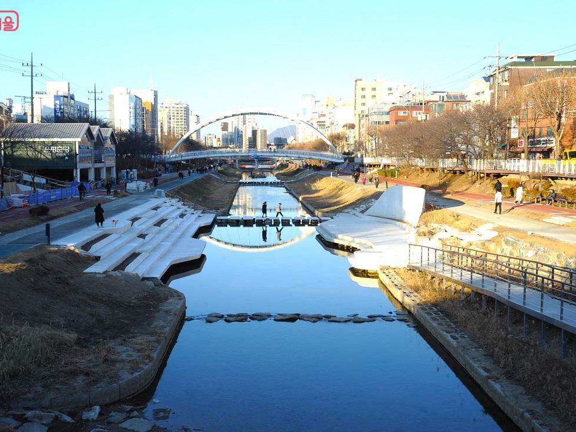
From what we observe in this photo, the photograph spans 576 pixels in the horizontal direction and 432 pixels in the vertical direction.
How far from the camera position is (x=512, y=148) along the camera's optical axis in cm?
5801

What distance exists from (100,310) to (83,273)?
3255 mm

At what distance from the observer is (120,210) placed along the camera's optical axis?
3636 centimetres

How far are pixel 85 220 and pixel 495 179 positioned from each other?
3342 centimetres

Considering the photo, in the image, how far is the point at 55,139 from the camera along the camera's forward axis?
49697mm

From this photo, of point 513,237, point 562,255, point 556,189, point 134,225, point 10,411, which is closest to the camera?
point 10,411

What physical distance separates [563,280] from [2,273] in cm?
1601

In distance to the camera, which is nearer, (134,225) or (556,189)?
(134,225)

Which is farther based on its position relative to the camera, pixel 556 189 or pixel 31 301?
pixel 556 189

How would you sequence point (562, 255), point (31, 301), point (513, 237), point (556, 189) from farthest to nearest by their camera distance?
point (556, 189) > point (513, 237) > point (562, 255) > point (31, 301)

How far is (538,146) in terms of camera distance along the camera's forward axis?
5296 centimetres

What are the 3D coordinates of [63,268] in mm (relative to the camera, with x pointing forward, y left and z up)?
(19061, 7355, -1717)

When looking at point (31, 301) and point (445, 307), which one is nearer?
point (31, 301)

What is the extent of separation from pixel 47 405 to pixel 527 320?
1144cm

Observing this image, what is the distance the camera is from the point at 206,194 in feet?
229

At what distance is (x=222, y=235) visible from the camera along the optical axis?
40.4 m

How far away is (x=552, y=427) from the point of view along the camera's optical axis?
10004 mm

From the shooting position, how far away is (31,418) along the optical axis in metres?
9.97

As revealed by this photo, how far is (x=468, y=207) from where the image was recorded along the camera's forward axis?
3544 centimetres

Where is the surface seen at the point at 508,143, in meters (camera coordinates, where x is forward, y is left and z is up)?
(56.90, -21.04, 6.89)

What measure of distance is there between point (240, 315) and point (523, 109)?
37.5m

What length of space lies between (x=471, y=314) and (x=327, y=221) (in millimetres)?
24372

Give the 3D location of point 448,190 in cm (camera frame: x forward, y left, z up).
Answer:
(5190, -1400, 222)
